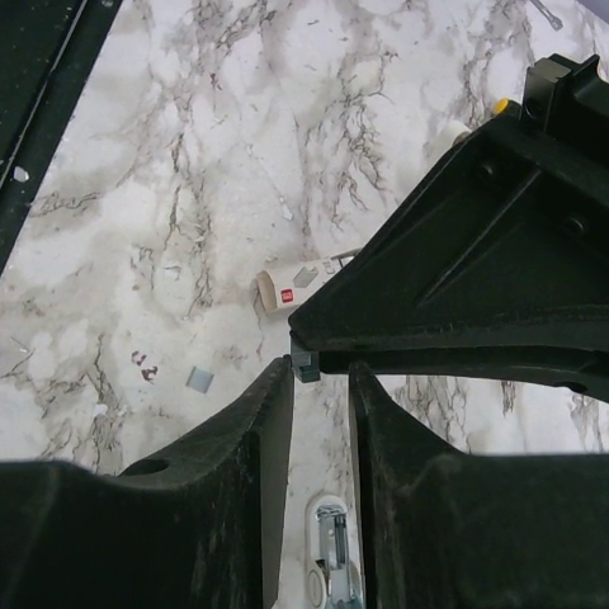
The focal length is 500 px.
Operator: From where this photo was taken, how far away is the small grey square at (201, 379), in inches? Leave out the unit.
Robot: 12.4
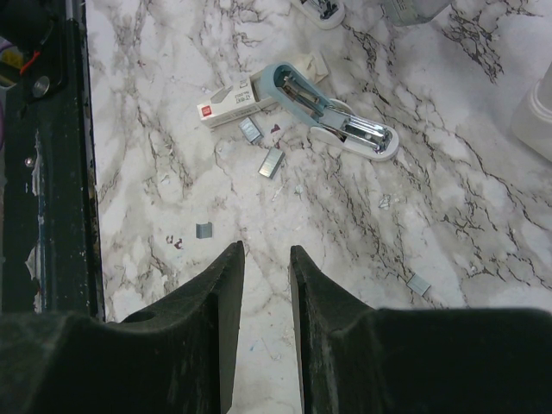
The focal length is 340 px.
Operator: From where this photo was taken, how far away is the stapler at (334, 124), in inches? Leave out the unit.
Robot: 10.2
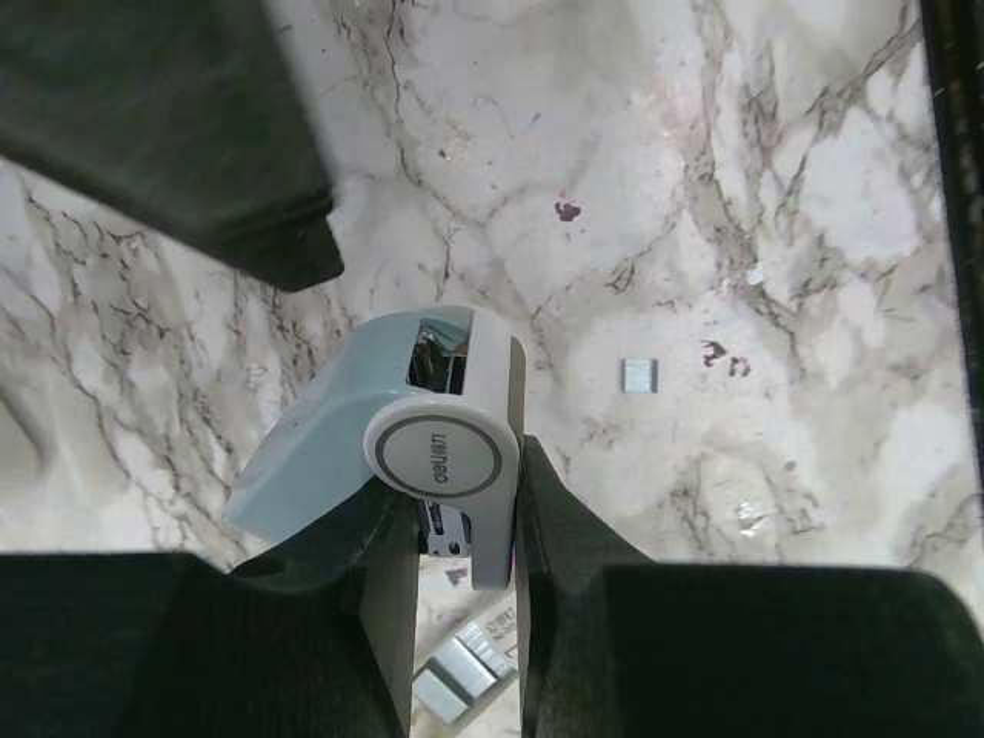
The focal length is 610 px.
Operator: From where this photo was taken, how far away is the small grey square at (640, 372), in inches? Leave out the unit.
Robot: 9.3
